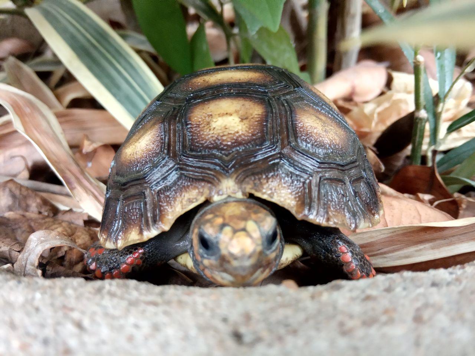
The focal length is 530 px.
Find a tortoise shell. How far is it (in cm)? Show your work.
Position in the image: (237, 154)
Edges: (111, 164), (362, 147)
Size in pixels = sqrt((362 - 111)**2 + (164 - 147)**2) = 252 px
Physical size ~ 8.6 cm
Depth = focal length * physical size / size in pixels = 530 * 8.6 / 252 = 18.1 cm
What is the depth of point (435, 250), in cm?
18.4
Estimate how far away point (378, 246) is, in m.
0.194
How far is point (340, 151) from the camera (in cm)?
18.5
